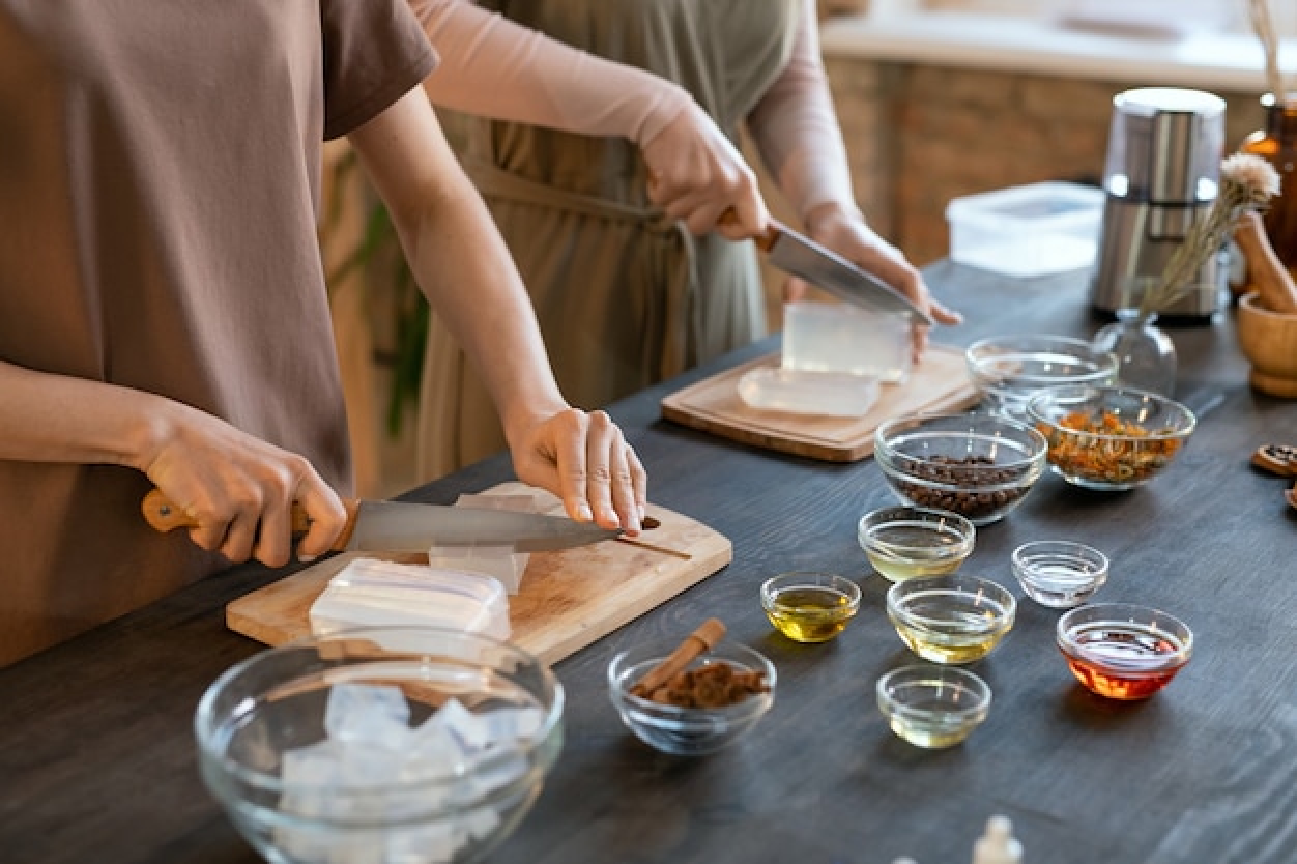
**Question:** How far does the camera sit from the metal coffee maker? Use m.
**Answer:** I'd estimate 2.3 meters.

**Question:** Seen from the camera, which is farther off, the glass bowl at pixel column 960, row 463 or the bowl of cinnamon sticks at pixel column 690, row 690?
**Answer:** the glass bowl

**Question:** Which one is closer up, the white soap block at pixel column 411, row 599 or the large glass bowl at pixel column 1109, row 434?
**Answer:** I'd say the white soap block.

